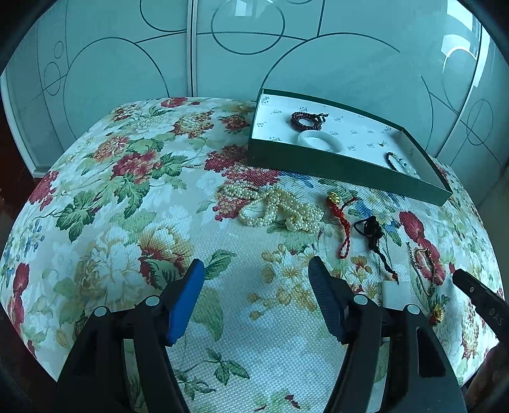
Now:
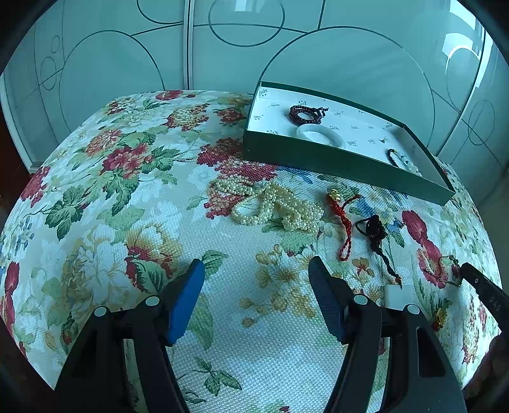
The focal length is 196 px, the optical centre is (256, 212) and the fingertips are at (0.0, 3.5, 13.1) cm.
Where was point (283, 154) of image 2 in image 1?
[286, 160]
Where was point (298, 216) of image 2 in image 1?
[300, 217]
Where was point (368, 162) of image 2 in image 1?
[366, 166]
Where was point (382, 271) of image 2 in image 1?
[379, 268]
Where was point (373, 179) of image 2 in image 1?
[371, 182]
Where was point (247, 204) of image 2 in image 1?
[253, 207]
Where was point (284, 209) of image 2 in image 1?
[287, 211]
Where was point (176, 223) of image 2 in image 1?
[186, 225]
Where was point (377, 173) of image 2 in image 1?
[375, 177]
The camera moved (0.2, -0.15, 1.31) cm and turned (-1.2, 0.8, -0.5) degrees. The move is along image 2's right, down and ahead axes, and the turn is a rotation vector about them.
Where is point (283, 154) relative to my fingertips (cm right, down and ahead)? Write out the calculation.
Match in image 1: (286, 160)
Lens distortion: small
Corrected for the turn = (286, 160) rotated by (1.2, -0.8, 0.5) degrees = (284, 156)
Shift in y = 156 - 154 = 2 px, too small to triangulate
Depth ≈ 18.9 cm
Right of the camera ≈ 2.7 cm
Down from the camera ≈ -5.8 cm
From the fingertips = (right, down, depth) - fingertips = (2.7, -5.8, 18.9) - (0.0, 3.5, 13.1) = (2.7, -9.3, 5.8) cm
Between the fingers? no
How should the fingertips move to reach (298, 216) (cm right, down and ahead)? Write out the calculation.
Match in image 1: (300, 217)
Lens distortion: small
Corrected for the turn = (300, 217) rotated by (1.2, -0.8, 0.5) degrees = (297, 213)
Shift in y = 213 - 216 = -3 px, too small to triangulate
Depth ≈ 15.1 cm
Right of the camera = (x - centre x) × depth / focal length = (298 - 256) × 15.1 / 196 = 3.2 cm
Down from the camera = (y - centre y) × depth / focal length = (216 - 212) × 15.1 / 196 = 0.3 cm
From the fingertips = (right, down, depth) - fingertips = (3.2, 0.3, 15.1) - (0.0, 3.5, 13.1) = (3.2, -3.2, 2.0) cm
Between the fingers? no
